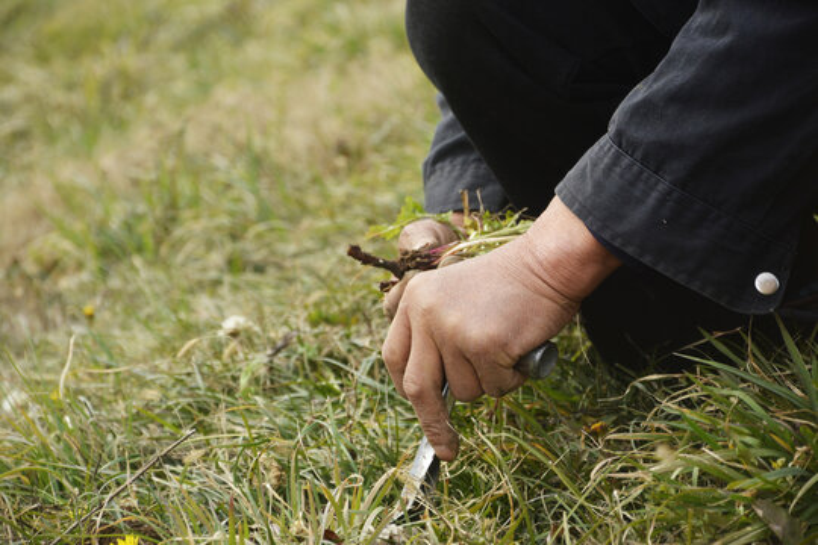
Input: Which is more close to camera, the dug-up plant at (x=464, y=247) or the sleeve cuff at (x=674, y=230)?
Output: The sleeve cuff.
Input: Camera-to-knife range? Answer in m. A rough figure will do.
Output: About 0.67 meters.
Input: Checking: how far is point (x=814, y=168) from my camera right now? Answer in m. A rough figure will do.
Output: About 0.58 meters.
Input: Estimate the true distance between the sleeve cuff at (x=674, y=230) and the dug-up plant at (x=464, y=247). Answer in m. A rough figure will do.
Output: About 0.14 meters.
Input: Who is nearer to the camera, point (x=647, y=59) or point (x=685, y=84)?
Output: Point (x=685, y=84).
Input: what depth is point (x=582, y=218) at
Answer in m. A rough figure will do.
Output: About 0.59 meters.
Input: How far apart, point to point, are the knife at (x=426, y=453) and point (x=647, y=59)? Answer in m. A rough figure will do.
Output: About 0.26 meters.
